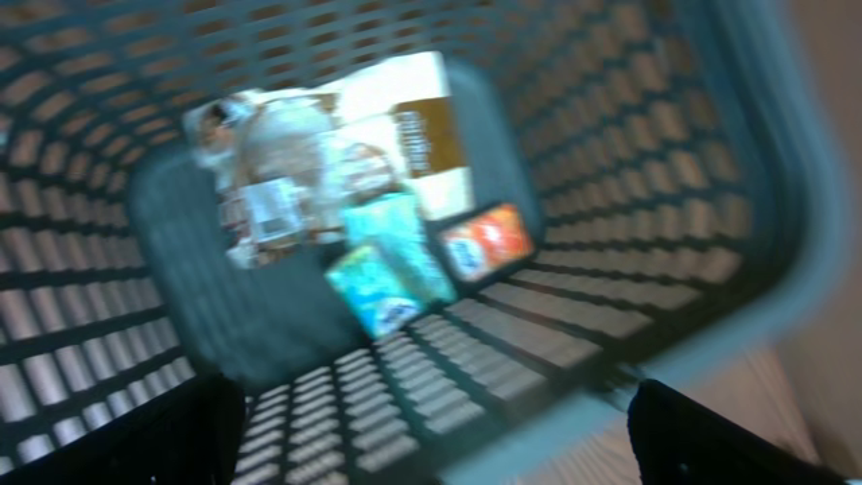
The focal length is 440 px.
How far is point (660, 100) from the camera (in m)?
0.281
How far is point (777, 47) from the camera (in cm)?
21.5
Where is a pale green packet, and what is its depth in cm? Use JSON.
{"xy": [384, 221], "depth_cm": 39.3}
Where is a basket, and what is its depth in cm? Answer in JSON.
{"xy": [648, 179], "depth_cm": 31.3}
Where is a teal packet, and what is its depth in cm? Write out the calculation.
Position in the image: (364, 278)
Edges: (347, 255), (401, 326)
Apparent size = √((401 − 347)² + (326 − 255)²) = 89 px
Actual size ≈ 7.7 cm
Distance = focal length × actual size / apparent size = 440 × 7.7 / 89 = 38.1 cm
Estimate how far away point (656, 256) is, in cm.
30.8
